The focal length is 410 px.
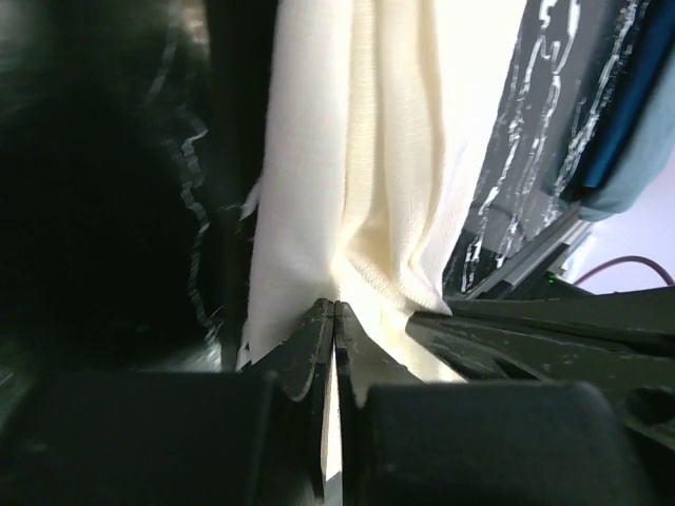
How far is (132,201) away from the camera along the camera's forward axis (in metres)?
0.09

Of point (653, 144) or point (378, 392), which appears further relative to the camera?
point (653, 144)

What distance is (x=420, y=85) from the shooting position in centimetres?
12.2

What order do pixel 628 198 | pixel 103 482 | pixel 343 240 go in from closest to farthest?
1. pixel 103 482
2. pixel 343 240
3. pixel 628 198

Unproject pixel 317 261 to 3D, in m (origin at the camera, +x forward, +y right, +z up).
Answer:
(0.125, -0.006, -0.002)

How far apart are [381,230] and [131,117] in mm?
81

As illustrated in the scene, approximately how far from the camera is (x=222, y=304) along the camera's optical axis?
0.383 ft

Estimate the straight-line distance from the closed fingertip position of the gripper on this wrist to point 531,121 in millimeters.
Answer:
182

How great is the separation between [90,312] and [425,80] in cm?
10.8

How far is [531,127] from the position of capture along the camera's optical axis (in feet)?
0.82

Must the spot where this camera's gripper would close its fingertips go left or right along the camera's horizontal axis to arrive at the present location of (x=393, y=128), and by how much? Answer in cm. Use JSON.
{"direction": "right", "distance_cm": 1.8}

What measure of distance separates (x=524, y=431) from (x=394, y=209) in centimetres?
10.3

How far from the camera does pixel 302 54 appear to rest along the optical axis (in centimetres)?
9.6

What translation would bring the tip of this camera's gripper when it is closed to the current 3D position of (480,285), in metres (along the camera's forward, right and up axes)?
(0.157, 0.107, -0.002)

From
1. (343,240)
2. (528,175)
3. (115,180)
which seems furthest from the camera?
(528,175)

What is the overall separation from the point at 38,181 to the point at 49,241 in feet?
0.04

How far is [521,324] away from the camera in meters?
0.12

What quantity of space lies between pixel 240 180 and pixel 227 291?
0.106ft

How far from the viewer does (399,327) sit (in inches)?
6.07

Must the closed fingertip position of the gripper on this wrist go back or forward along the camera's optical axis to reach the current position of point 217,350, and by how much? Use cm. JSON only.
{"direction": "back", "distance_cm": 2.6}

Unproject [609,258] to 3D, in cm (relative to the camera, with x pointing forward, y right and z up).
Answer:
(68.1, 45.2, -0.3)

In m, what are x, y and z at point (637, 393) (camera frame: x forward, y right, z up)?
(0.086, 0.063, -0.029)

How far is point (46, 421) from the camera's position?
3.2 cm

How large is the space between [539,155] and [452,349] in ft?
0.69

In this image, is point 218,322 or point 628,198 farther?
point 628,198

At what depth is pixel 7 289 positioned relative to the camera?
2.93 inches

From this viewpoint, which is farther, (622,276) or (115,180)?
(622,276)
